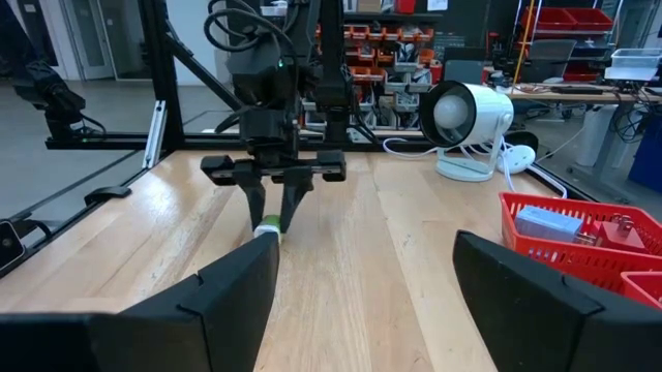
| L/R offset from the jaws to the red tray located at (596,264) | Right 23 cm |
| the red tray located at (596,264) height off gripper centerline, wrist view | Down 12 cm |
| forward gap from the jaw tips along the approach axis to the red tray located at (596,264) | 17 cm |
